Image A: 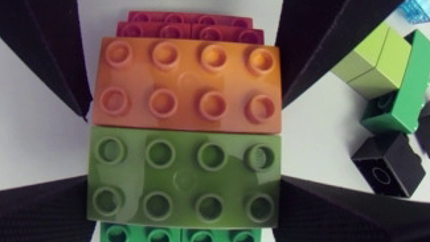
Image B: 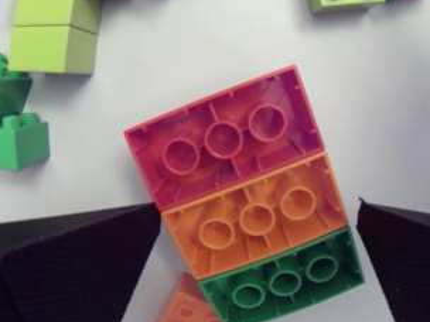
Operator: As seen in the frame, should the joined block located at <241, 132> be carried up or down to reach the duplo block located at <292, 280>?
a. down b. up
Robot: a
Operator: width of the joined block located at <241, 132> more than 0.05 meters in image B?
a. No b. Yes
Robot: a
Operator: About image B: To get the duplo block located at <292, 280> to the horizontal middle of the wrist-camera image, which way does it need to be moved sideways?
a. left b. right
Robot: a
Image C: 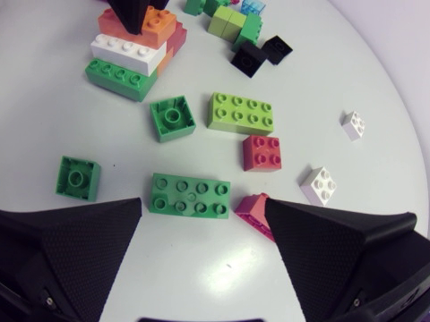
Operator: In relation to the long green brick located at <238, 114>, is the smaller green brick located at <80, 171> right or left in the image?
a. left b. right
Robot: a
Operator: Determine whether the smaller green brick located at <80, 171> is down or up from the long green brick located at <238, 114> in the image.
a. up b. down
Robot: b
